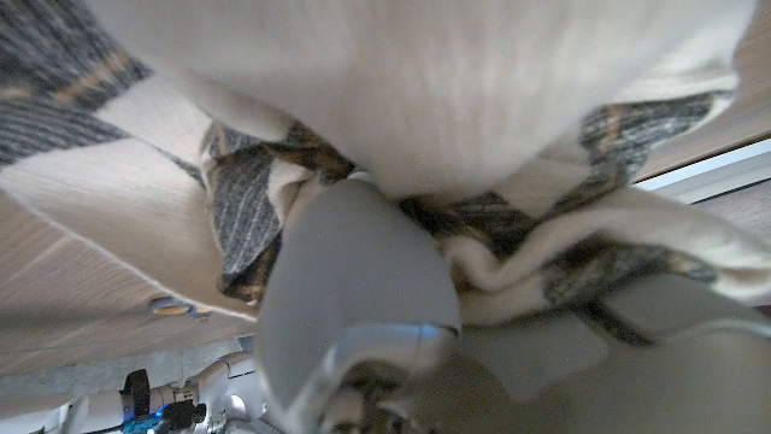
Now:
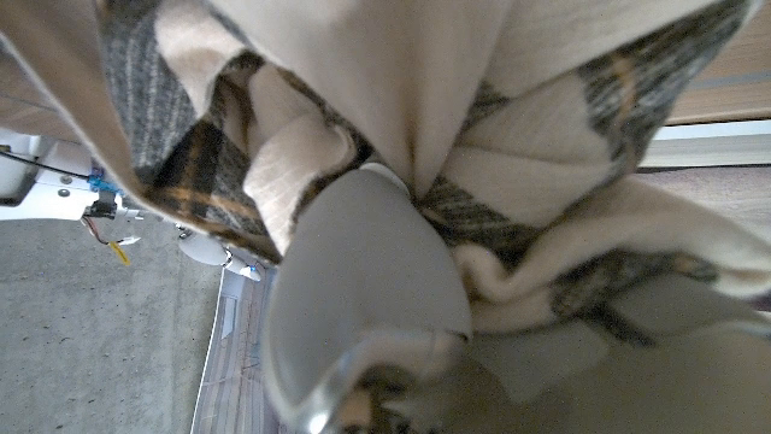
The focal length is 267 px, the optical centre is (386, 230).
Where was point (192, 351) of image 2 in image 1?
out of view
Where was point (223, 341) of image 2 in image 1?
out of view
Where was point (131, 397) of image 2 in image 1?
out of view
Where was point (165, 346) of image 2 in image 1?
out of view
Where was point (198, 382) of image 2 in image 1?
out of view
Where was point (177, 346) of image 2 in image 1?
out of view
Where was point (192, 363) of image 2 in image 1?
out of view
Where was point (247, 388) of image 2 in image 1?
out of view
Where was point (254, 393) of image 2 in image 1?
out of view
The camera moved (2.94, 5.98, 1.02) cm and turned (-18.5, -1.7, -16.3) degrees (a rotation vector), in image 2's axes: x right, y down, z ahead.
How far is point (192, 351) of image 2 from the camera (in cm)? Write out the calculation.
In image 1: out of view, so can't triangulate
Depth by eye ≈ 86.8 cm
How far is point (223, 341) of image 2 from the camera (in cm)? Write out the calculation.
In image 1: out of view, so can't triangulate
Depth by eye ≈ 82.6 cm
